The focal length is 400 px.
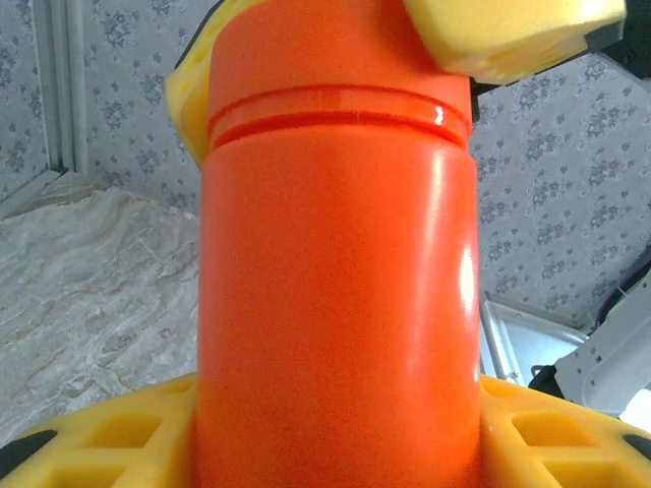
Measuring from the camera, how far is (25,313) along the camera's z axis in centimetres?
44.3

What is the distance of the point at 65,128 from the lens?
2.051ft

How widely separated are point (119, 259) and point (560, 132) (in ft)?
2.19

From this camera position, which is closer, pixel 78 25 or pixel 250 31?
pixel 250 31

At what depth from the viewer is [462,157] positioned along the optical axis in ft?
0.20

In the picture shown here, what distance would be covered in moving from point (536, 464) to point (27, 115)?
72.4 centimetres

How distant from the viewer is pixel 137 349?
45.8 cm

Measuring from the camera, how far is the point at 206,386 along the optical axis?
0.200ft

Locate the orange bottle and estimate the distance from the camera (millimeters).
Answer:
[336, 305], 53 millimeters

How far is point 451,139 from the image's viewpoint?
64 mm

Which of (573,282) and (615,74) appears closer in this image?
(615,74)

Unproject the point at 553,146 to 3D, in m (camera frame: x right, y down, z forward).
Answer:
(0.345, -0.151, 0.611)

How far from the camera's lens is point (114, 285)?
1.673 feet

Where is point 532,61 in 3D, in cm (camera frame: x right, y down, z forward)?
(3.9, -3.5, 7.6)

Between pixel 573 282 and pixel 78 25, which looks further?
pixel 573 282

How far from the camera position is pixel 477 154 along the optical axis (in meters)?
0.63

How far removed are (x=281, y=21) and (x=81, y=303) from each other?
0.52 metres

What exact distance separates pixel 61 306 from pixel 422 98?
53.1 centimetres
